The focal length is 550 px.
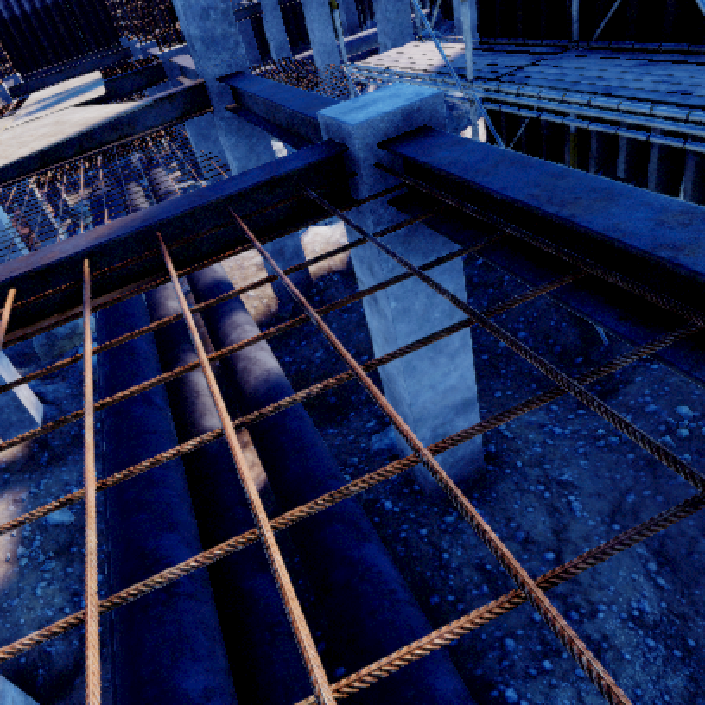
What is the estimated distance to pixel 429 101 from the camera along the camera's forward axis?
11.1 ft

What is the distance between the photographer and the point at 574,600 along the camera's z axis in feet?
14.0

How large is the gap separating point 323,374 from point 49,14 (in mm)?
27337

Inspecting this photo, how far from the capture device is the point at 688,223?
6.19ft

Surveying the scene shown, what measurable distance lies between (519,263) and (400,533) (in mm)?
3212

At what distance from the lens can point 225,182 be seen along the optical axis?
11.4 feet

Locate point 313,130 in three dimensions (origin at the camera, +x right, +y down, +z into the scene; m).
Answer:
(-0.36, -1.93, 4.88)

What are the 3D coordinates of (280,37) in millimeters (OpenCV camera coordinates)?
(-2762, -11760, 20979)

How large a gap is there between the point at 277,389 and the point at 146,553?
264cm

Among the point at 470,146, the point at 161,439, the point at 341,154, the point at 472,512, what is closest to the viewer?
the point at 472,512

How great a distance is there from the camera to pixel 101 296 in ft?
11.2

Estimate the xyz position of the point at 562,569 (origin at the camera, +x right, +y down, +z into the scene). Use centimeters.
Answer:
(44, 46, 118)

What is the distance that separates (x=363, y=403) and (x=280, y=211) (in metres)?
4.05

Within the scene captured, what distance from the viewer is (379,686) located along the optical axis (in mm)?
3456

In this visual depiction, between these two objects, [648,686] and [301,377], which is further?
[301,377]

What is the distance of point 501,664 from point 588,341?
3.91m

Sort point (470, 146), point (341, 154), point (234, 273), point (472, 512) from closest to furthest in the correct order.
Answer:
point (472, 512), point (470, 146), point (341, 154), point (234, 273)

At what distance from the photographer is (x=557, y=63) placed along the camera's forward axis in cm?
693

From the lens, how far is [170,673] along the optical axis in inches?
120

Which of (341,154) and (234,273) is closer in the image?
(341,154)

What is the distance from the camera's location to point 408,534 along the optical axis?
5012 millimetres

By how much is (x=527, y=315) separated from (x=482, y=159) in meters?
4.64

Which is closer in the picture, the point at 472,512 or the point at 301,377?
the point at 472,512
